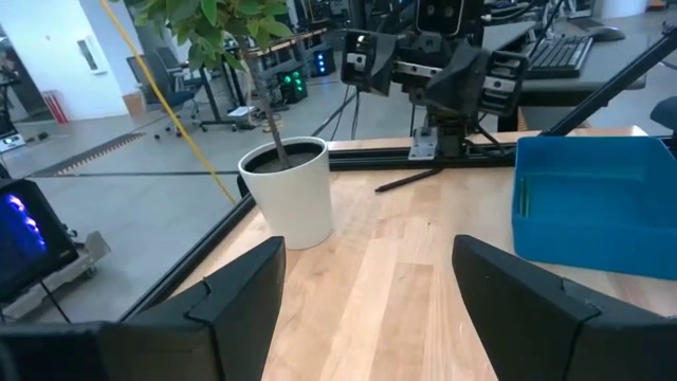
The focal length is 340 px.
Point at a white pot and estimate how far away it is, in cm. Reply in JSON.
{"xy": [291, 191], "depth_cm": 45.6}
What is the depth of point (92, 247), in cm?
210.3
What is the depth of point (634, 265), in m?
0.363
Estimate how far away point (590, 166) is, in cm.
55.2
